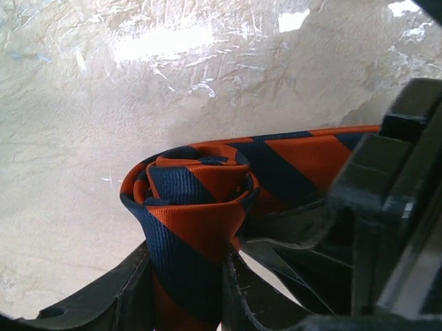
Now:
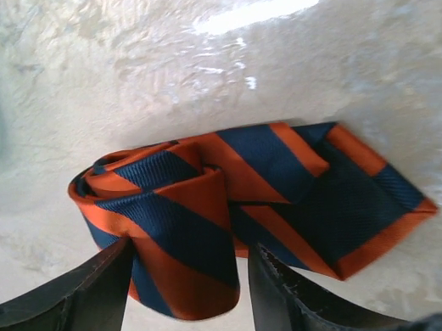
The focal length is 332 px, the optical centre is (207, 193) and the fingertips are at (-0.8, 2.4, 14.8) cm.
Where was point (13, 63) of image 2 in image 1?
[6, 50]
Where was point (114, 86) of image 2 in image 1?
[142, 79]
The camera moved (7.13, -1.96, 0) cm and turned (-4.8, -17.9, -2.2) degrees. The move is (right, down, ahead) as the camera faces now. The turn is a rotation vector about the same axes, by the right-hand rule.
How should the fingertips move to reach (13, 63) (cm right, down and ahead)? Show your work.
Match in image 1: (6, 50)
Lens distortion: small
With the camera's turn undone = (6, 50) rotated by (4.8, 17.9, 2.2) degrees = (129, 30)
Shift in x = 129 - 13 = 116 px
Pixels from centre = 129 - 207 = -78 px
Depth = (focal length * move right - pixels from centre * move ahead) / shift = (332 * 7.13 - (-78) * 0) / 116 = (2367.16 - 0) / 116 = 2367.16 / 116 = 20.4 cm
Right of the camera ~ -12.1 cm
Down from the camera ~ -8.1 cm
Offset = (right, down, depth) - fingertips = (-12.1, -8.1, 20.4) - (-0.8, 2.4, 14.8) = (-11.3, -10.5, 5.6) cm
Between the fingers? no
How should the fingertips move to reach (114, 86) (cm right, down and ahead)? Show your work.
Match in image 1: (142, 79)
Lens distortion: small
With the camera's turn undone = (142, 79) rotated by (4.8, 17.9, 2.2) degrees = (251, 48)
Shift in x = 251 - 114 = 137 px
Pixels from centre = 251 - 207 = 44 px
Depth = (focal length * move right - pixels from centre * move ahead) / shift = (332 * 7.13 - 44 * 0) / 137 = (2367.16 - 0) / 137 = 2367.16 / 137 = 17.3 cm
Right of the camera = (x - centre x) * depth / focal length = (114 - 207) * 17.3 / 332 = -4.8 cm
Down from the camera = (y - centre y) * depth / focal length = (86 - 193) * 17.3 / 332 = -5.6 cm
Offset = (right, down, depth) - fingertips = (-4.8, -5.6, 17.3) - (-0.8, 2.4, 14.8) = (-4.0, -8.0, 2.5) cm
Between the fingers? no
